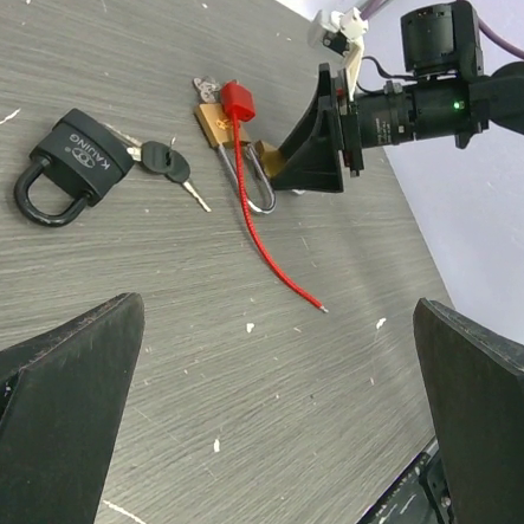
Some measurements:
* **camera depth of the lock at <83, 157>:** 31.3 cm
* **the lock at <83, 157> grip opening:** 5.1 cm
